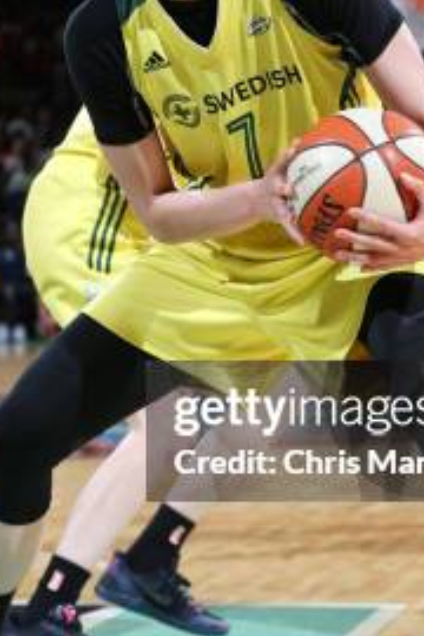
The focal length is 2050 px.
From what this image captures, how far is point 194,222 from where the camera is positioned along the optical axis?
152 inches

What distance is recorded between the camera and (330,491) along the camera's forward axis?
8.44m

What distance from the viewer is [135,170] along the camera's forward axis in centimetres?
404

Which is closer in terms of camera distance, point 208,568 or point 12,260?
point 208,568

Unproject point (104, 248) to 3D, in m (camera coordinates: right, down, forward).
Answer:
(-0.27, -0.18, 5.23)

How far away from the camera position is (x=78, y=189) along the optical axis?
5.29 metres

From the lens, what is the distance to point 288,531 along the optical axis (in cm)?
759

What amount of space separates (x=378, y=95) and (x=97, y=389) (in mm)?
801

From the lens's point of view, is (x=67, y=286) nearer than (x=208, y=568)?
Yes

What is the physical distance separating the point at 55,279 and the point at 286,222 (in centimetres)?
173

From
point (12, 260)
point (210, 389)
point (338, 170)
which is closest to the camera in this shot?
point (338, 170)

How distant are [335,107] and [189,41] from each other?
32 centimetres

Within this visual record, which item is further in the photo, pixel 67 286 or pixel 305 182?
pixel 67 286

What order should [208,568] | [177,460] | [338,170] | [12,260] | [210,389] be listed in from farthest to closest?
[12,260]
[208,568]
[177,460]
[210,389]
[338,170]

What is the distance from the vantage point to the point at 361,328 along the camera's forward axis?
3.93 m

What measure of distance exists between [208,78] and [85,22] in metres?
0.27

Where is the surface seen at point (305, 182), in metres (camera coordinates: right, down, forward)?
(0.16, -0.24, 3.55)

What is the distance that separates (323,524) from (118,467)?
2.90 m

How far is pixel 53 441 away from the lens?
405 cm

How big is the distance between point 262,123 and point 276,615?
2.19 metres

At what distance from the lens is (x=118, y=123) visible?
401 cm

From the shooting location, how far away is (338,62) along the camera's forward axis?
12.9 feet

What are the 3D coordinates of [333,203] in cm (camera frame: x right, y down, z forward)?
(21, -20, 352)
